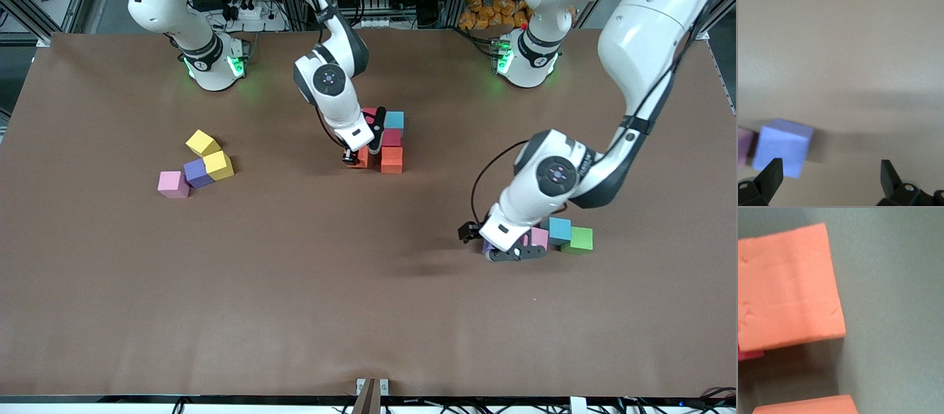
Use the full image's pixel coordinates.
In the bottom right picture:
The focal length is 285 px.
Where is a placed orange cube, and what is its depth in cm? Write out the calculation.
Pixel: (783, 285)
Endpoints: (772, 234), (793, 344)
Apparent size = √((793 - 772)² + (344 - 234)²) = 112 px
Physical size ≈ 6.0 cm
Depth = focal length · physical size / apparent size = 285 · 6.0 / 112 = 15.3 cm
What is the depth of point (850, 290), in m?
0.210
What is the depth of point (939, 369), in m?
0.207
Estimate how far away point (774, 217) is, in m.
0.213
